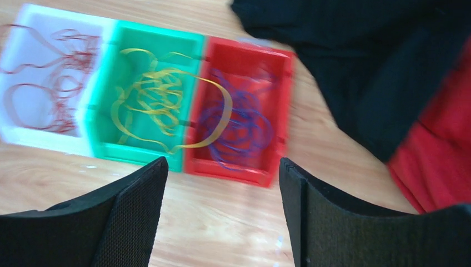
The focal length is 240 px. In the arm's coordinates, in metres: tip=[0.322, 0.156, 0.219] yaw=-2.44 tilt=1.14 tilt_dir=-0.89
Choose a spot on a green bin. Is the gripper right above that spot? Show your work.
Green bin: pixel (139, 152)
Going straight down, the gripper lands at: (221, 183)
Error right in the picture: about -0.108 m
Error up in the picture: about 0.036 m
Picture right, in the arm's axes = (cos(yaw), sin(yaw)) = (cos(-2.44), sin(-2.44)) = (-0.764, -0.645)
Picture up, in the arm's axes = (-sin(yaw), cos(yaw)) = (0.645, -0.764)
Move = error right * picture right + error up * picture up = -0.108 * (-0.764, -0.645) + 0.036 * (0.645, -0.764) = (0.106, 0.042) m
New position = tip + move = (0.322, 0.156) + (0.106, 0.042) = (0.428, 0.198) m
Distance to move = sqrt(0.106^2 + 0.042^2) = 0.114 m
Lined up (within 0.02 m)? 0.114 >= 0.02, so no
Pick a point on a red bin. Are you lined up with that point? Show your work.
Red bin: pixel (233, 170)
Going straight down, the gripper lands at: (221, 183)
Error right in the picture: about 0.014 m
Error up in the picture: about 0.014 m
Picture right, in the arm's axes = (cos(yaw), sin(yaw)) = (cos(-2.44), sin(-2.44)) = (-0.764, -0.645)
Picture up, in the arm's axes = (-sin(yaw), cos(yaw)) = (0.645, -0.764)
Move = error right * picture right + error up * picture up = 0.014 * (-0.764, -0.645) + 0.014 * (0.645, -0.764) = (-0.002, -0.020) m
New position = tip + move = (0.322, 0.156) + (-0.002, -0.020) = (0.320, 0.136) m
Distance to move = sqrt((-0.002)^2 + (-0.020)^2) = 0.02010 m
Lined up (within 0.02 m)? 0.02010 >= 0.02, so no
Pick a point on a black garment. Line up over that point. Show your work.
Black garment: pixel (356, 67)
Going straight down, the gripper lands at: (221, 183)
Error right in the picture: about 0.211 m
Error up in the picture: about 0.179 m
Picture right, in the arm's axes = (cos(yaw), sin(yaw)) = (cos(-2.44), sin(-2.44)) = (-0.764, -0.645)
Picture up, in the arm's axes = (-sin(yaw), cos(yaw)) = (0.645, -0.764)
Move = error right * picture right + error up * picture up = 0.211 * (-0.764, -0.645) + 0.179 * (0.645, -0.764) = (-0.046, -0.273) m
New position = tip + move = (0.322, 0.156) + (-0.046, -0.273) = (0.276, -0.117) m
Distance to move = sqrt((-0.046)^2 + (-0.273)^2) = 0.277 m
Lined up before the move (within 0.02 m)? 0.277 >= 0.02, so no
